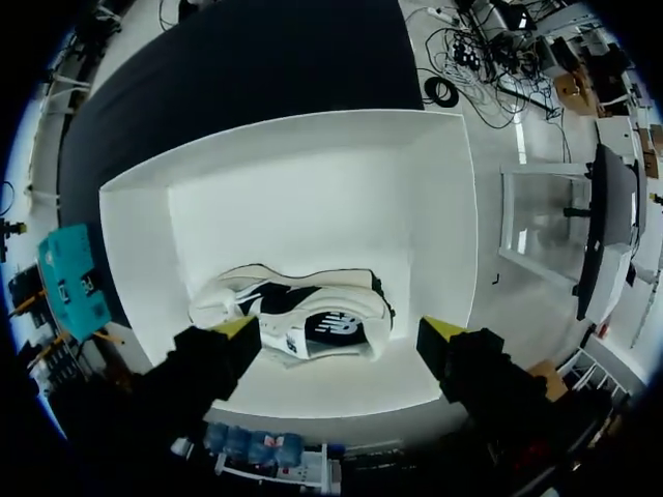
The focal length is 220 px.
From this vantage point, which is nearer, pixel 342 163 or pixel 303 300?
pixel 303 300

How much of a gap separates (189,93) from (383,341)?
45.4 centimetres

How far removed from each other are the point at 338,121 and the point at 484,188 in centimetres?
124.4

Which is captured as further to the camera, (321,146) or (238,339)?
(321,146)

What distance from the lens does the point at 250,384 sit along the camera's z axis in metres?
0.23

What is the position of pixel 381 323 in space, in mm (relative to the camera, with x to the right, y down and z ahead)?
(48, 85, 218)

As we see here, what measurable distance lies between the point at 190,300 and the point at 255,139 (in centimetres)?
30.5

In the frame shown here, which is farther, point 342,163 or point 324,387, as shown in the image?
point 342,163

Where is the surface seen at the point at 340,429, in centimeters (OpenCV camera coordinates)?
(3.6, 180.3, 154.2)

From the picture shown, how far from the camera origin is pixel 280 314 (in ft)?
0.72

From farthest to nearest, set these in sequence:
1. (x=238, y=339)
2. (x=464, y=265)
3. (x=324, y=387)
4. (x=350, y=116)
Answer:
(x=324, y=387)
(x=464, y=265)
(x=350, y=116)
(x=238, y=339)

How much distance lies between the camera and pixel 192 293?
1.012 ft

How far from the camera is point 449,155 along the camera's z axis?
155 millimetres

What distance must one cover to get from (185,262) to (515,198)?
5.138ft

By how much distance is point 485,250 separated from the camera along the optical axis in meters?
1.11

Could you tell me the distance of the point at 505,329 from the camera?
1.28 metres

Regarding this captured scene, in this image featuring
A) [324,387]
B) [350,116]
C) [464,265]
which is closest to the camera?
[350,116]

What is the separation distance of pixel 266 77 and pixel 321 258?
27.8 cm

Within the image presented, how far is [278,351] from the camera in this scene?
220 millimetres

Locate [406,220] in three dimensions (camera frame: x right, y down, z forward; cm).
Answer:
(9.4, -3.1, 28.1)

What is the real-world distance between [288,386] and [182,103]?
454 millimetres

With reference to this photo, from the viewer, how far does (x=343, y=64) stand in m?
0.23

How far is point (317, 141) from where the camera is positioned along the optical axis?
207 mm
